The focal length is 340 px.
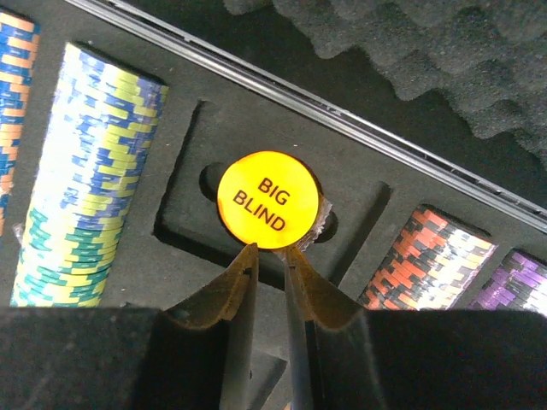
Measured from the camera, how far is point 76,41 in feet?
0.410

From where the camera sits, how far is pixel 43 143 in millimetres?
139

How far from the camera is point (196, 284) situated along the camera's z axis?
0.162 metres

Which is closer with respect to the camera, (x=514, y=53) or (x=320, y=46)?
(x=514, y=53)

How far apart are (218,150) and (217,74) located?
3.4 centimetres

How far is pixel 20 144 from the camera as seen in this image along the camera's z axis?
0.456 ft

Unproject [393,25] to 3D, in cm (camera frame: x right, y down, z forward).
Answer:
(3.4, -5.2, 9.5)

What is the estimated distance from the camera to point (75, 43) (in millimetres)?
125

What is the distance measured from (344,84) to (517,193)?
84 mm

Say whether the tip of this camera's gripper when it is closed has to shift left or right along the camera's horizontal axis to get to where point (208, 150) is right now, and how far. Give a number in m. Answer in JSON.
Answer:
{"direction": "left", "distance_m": 0.028}

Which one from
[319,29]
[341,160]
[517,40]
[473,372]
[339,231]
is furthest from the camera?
[339,231]

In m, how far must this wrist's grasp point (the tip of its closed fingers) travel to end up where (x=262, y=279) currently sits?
0.021

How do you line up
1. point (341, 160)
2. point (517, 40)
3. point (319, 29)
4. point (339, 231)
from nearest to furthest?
1. point (517, 40)
2. point (319, 29)
3. point (341, 160)
4. point (339, 231)

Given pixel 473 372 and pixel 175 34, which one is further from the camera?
pixel 175 34

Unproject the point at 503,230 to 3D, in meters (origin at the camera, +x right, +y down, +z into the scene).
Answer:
(0.103, 0.010, 0.149)

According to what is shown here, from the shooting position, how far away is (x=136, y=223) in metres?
0.151

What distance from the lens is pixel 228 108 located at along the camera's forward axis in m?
0.133

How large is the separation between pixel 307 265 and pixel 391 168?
5.8cm

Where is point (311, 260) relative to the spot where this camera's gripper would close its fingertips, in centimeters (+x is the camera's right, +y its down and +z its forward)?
(2.0, 0.6, 2.0)

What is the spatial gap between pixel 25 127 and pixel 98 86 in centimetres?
4.8

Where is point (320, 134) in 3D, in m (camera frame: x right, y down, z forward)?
(0.019, -0.030, 0.136)

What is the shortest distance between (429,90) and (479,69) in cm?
2.6

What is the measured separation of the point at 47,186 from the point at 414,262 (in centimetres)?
15.2

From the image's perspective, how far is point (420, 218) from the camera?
0.143m

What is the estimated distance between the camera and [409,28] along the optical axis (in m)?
0.094

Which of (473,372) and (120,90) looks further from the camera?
(120,90)

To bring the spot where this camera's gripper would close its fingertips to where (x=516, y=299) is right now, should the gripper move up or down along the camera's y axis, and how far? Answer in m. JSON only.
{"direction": "down", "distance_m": 0.021}
